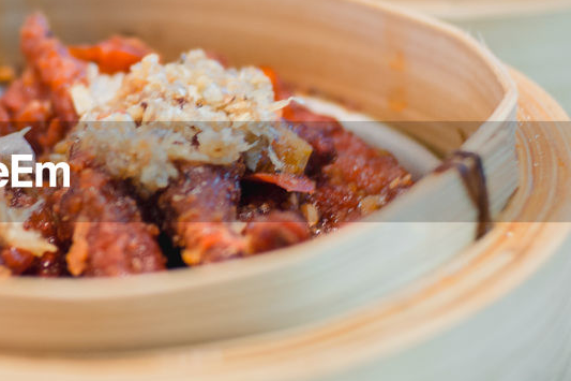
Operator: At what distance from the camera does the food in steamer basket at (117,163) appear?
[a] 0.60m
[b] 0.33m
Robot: [b] 0.33m
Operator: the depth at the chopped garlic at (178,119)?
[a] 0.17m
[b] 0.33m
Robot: [b] 0.33m
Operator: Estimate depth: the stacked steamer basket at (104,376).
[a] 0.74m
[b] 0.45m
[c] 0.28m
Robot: [c] 0.28m
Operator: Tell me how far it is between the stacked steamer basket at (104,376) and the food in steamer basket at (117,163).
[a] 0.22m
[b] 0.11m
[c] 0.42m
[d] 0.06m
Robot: [d] 0.06m
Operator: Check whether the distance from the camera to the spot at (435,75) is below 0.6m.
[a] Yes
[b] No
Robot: [a] Yes
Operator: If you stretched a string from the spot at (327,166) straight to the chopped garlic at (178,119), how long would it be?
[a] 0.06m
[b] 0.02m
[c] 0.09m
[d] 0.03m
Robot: [d] 0.03m
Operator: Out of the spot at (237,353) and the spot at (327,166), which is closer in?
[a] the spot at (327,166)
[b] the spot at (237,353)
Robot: [b] the spot at (237,353)
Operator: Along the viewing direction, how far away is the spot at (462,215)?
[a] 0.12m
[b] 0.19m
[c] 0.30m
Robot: [c] 0.30m
